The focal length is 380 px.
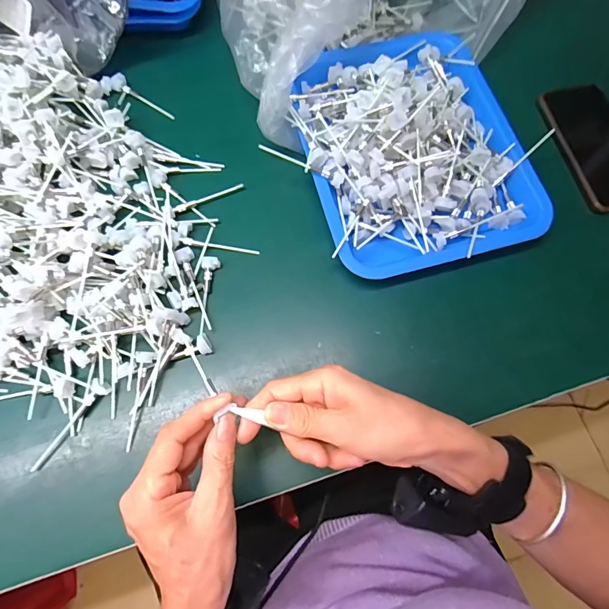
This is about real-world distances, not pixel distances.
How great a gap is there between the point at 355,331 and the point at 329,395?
0.404ft

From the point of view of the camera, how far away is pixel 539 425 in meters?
1.150

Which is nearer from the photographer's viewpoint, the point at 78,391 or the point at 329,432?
the point at 329,432

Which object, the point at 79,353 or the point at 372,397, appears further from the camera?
the point at 79,353

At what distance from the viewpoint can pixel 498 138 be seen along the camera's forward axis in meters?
0.422

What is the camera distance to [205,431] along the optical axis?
0.855 feet

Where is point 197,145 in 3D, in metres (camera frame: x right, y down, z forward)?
(-0.125, -0.186, 0.447)

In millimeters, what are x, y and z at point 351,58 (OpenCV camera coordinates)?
(55, -288, 446)

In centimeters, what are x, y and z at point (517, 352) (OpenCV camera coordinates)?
(20.7, 4.7, 37.1)

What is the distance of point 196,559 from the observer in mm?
225

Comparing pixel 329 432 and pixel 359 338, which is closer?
pixel 329 432

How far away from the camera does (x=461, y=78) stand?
43.7 centimetres

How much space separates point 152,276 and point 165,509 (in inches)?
7.96

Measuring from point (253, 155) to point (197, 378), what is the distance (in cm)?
25.1

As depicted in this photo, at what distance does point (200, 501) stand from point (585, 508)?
264mm

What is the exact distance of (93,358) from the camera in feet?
1.163

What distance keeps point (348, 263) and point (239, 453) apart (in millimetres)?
209

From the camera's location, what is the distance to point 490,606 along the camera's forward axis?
9.21 inches

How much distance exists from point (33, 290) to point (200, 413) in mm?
211

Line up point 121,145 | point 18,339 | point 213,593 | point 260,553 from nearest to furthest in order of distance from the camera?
point 213,593 → point 18,339 → point 121,145 → point 260,553

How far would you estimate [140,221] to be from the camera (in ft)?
1.310

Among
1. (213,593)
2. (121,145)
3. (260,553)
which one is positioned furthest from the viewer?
(260,553)

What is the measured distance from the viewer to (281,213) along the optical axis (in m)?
0.410
